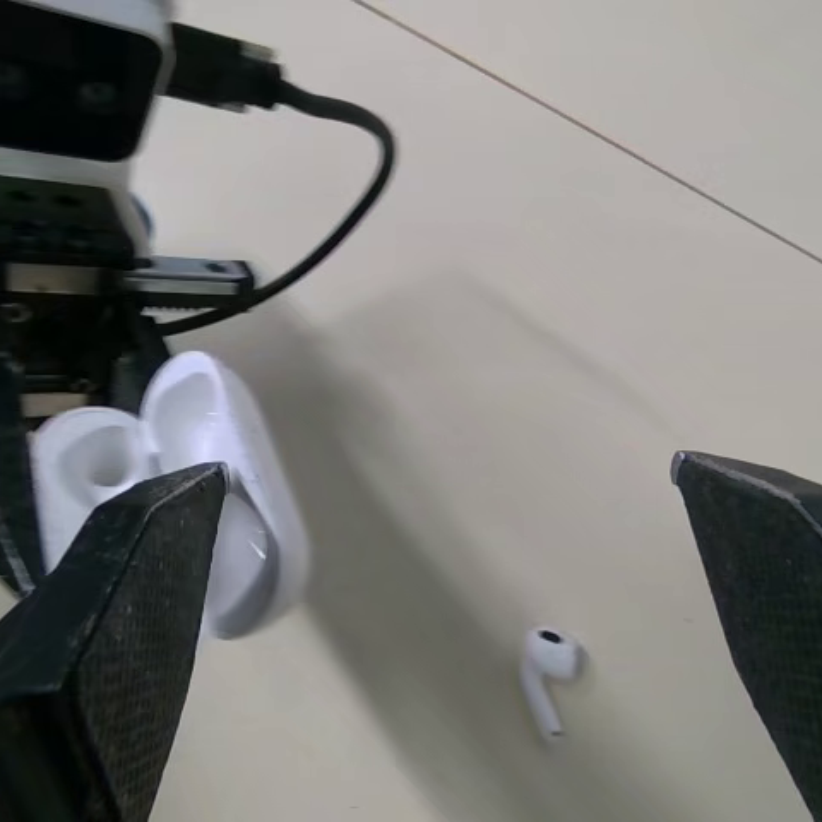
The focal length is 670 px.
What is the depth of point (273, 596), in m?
0.10
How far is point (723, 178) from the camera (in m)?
0.29
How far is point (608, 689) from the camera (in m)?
0.18
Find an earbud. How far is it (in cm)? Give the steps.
Location: (553, 655)
Opposite edges: (534, 720), (559, 633)
Size in pixels = sqrt((559 - 534)**2 + (720 - 633)**2) = 91 px
True size ~ 2.5 cm
Distance from the camera = focal length * true size / size in pixels = 670 * 2.5 / 91 = 18.4 cm
